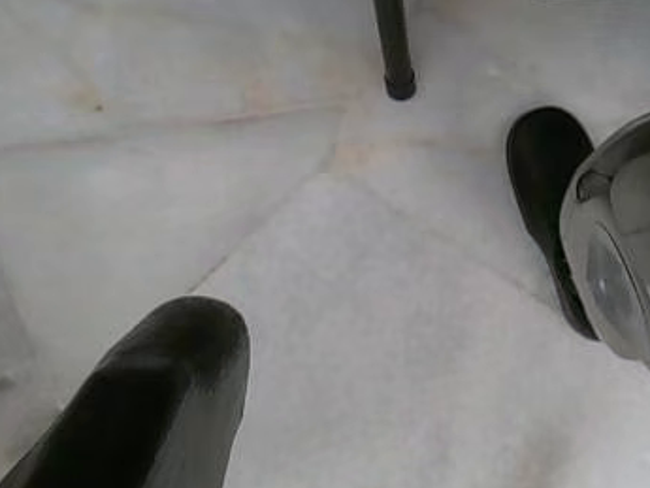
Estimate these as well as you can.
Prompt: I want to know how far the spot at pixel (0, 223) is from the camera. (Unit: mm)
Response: 691mm

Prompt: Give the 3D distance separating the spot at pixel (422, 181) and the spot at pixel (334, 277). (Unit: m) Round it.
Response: 0.11m

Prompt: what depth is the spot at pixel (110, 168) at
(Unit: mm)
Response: 666mm

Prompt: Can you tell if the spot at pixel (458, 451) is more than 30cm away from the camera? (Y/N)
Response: Y

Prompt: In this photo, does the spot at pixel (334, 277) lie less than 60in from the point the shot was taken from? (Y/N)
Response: Y

